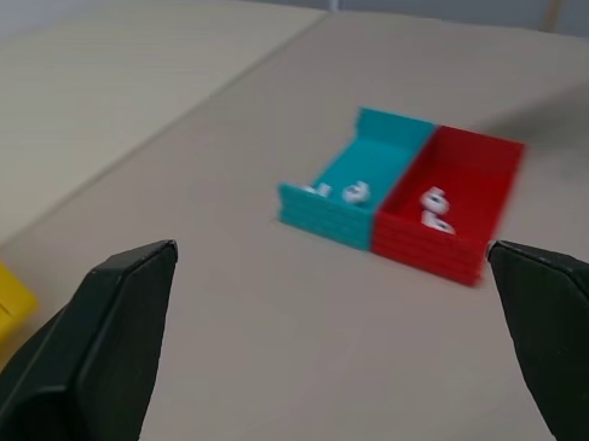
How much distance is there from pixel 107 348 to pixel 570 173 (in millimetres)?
421

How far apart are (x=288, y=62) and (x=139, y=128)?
8.89 inches

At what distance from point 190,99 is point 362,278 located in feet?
0.984

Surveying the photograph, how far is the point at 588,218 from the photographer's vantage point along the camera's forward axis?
34.9 centimetres

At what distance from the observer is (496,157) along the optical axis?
1.282ft

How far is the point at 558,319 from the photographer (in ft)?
0.261

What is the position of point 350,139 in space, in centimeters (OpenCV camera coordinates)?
(5.0, -7.3, 43.3)

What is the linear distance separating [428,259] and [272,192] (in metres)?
0.129

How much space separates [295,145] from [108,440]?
0.370m

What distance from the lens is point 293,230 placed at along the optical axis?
0.331 metres

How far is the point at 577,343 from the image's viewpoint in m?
0.074

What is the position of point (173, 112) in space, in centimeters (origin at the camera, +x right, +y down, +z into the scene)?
(-12.0, -10.7, 47.2)

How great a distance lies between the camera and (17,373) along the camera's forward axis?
6.0 cm

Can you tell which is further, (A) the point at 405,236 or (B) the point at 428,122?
(B) the point at 428,122

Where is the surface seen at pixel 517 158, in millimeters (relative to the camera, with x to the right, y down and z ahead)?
(178, -49, 383)

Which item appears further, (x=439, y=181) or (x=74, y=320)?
(x=439, y=181)

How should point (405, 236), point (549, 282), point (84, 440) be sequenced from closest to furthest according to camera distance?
1. point (84, 440)
2. point (549, 282)
3. point (405, 236)

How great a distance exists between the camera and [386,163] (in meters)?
0.404

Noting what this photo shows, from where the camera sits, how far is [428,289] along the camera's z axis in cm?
28.9

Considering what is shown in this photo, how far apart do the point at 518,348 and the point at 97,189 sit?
1.129 feet

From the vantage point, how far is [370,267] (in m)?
0.305

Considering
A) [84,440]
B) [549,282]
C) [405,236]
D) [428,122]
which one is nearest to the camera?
[84,440]

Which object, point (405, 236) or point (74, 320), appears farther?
point (405, 236)
